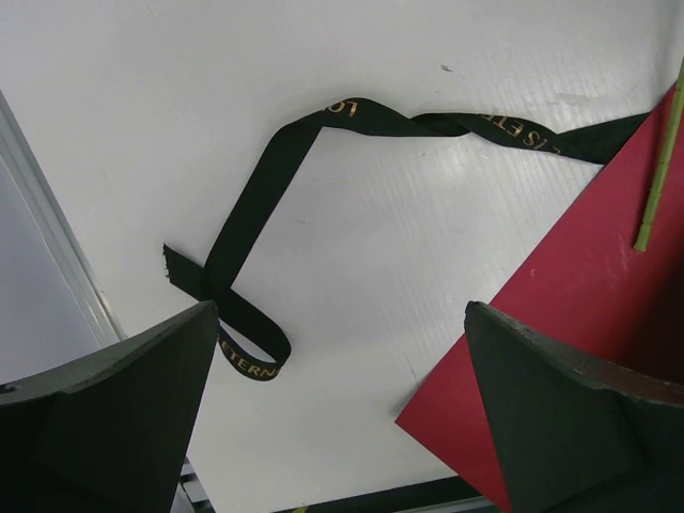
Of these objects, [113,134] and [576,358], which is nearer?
[576,358]

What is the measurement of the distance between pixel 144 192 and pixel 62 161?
0.07 m

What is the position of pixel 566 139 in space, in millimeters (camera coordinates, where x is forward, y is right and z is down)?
(242, 130, -72)

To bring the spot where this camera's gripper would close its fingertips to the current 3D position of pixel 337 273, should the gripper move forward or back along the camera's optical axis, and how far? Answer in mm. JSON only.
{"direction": "forward", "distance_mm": 139}

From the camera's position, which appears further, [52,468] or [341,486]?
[341,486]

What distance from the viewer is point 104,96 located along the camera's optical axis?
0.942ft

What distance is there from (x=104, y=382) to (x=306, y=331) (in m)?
0.23

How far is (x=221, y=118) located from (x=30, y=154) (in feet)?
0.53

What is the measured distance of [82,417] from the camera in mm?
74

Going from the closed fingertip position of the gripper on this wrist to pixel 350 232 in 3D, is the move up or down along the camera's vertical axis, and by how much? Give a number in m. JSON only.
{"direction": "up", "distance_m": 0.038}

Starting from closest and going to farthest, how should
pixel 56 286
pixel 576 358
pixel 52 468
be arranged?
pixel 52 468
pixel 576 358
pixel 56 286

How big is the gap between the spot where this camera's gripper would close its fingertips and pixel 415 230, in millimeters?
137

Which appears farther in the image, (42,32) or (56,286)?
(56,286)

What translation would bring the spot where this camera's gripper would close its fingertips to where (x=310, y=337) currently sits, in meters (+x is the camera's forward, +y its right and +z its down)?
(0.155, -0.023, 0.036)

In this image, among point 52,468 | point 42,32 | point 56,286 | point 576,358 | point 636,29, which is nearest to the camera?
point 52,468

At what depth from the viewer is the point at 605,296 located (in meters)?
0.26

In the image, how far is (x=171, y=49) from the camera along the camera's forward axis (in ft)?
0.89

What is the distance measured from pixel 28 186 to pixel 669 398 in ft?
1.32

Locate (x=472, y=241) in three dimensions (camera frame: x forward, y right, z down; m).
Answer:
(0.267, 0.082, -0.014)

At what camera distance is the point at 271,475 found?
342mm

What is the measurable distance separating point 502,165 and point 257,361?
20.0 centimetres

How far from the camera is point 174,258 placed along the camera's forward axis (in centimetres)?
30.5

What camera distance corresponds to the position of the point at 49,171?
30.9 centimetres

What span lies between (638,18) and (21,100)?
1.307 feet

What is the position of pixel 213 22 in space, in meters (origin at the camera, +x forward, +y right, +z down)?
(0.262, -0.083, -0.152)

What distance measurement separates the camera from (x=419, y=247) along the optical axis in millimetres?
274

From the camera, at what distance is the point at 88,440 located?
7.5 cm
